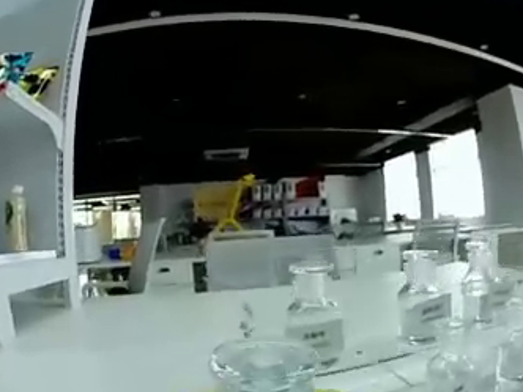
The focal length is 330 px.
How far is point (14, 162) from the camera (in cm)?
74.2
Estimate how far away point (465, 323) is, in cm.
24.6
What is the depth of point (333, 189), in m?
5.209
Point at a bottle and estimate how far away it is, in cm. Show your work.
Pixel: (312, 315)
Edge pixels: (287, 315), (342, 315)
Size in pixels = 342 − 287 = 55 px
Physical size ≈ 4.5 cm
Distance from the camera = focal length × physical size ÷ size in pixels = 330 × 4.5 ÷ 55 = 27.0 cm
